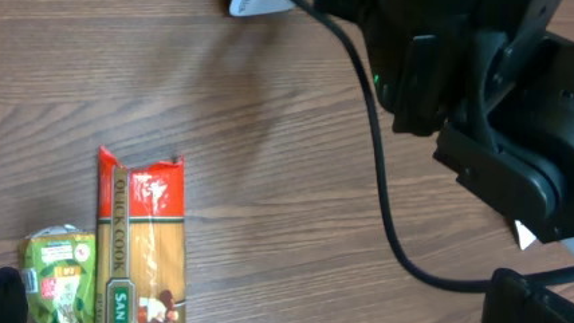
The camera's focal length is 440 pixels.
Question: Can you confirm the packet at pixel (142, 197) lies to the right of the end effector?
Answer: No.

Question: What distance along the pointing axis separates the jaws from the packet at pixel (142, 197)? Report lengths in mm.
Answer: 255

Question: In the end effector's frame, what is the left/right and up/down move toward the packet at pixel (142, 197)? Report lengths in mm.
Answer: left: 93 and down: 145

